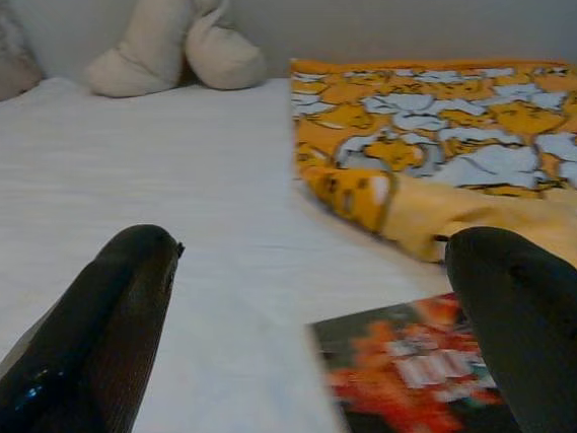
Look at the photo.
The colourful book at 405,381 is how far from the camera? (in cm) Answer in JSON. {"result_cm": 28.7}
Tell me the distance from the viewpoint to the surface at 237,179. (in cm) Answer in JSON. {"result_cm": 60.0}
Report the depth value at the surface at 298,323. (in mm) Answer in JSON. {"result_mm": 348}
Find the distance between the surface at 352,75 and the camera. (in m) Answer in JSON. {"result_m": 1.086}
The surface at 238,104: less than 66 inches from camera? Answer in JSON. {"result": true}
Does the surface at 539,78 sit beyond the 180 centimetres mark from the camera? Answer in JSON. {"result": false}
